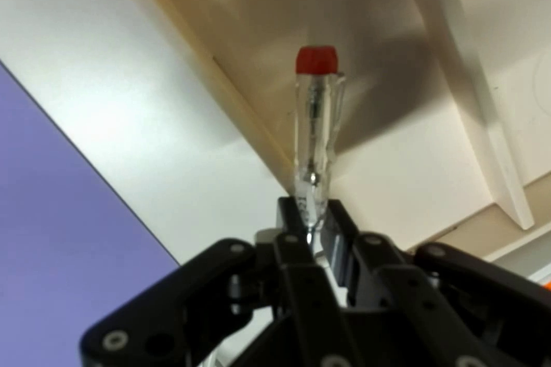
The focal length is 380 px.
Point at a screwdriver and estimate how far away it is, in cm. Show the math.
Location: (316, 128)
Edge pixels: (318, 226), (320, 46)
Size in the image = √((320 - 318)² + (226 - 46)²) = 180 px
Real size ≈ 7.2 cm
Distance = focal length · real size / size in the image = 380 · 7.2 / 180 = 15.2 cm
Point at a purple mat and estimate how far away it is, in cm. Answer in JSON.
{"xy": [12, 200], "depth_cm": 19.2}
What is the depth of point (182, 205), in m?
0.207
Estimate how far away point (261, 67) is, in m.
0.168
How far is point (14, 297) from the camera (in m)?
0.226
